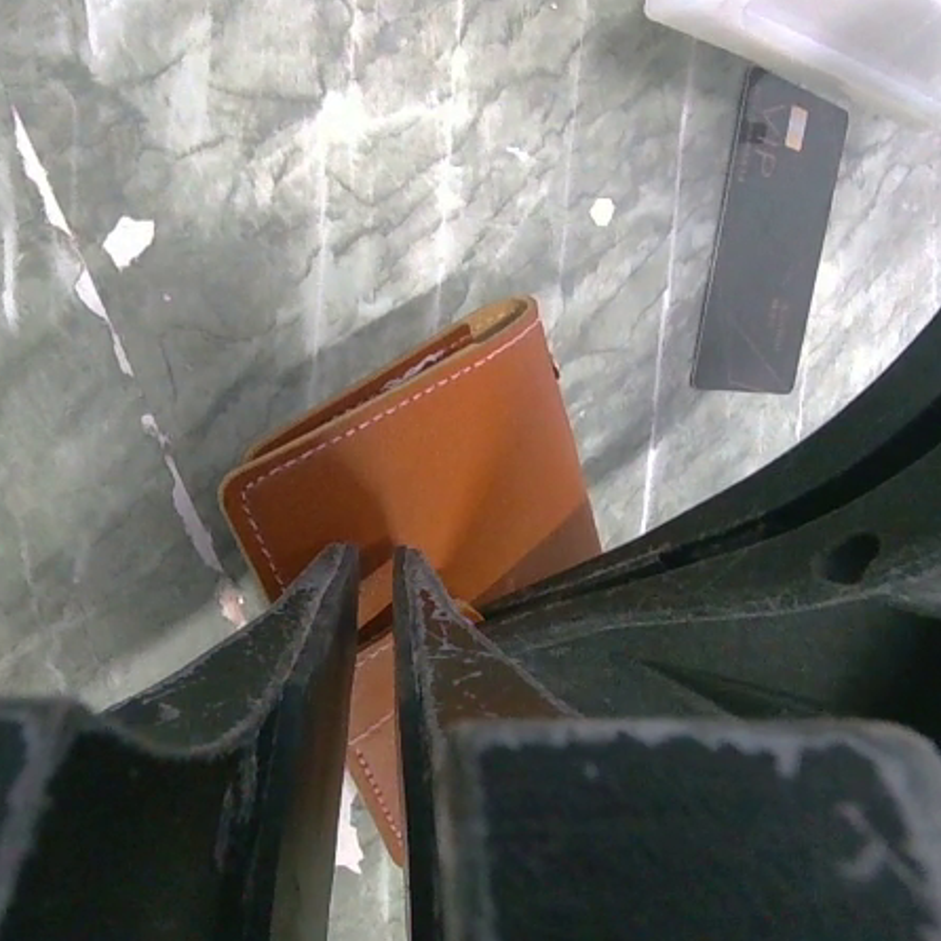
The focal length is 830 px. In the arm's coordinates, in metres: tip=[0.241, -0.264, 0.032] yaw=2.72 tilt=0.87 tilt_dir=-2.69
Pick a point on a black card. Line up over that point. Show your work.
Black card: at (792, 131)
Going straight down, the gripper lands at: (384, 555)
Offset right in the image ~ 0.150 m
Offset up in the image ~ 0.089 m
Image right, in the arm's axes = (cos(yaw), sin(yaw)) = (cos(2.72), sin(2.72)) = (-0.912, 0.409)
Image up, in the arm's axes = (-sin(yaw), cos(yaw)) = (-0.409, -0.912)
Move = offset right * image right + offset up * image up = 0.150 * (-0.912, 0.409) + 0.089 * (-0.409, -0.912) = (-0.173, -0.020) m
Target = tip + move = (0.241, -0.264) + (-0.173, -0.020) = (0.068, -0.284) m
Distance to move = sqrt((-0.173)**2 + (-0.020)**2) = 0.174 m
Lined up before moving (within 0.02 m)? 0.174 >= 0.02, so no
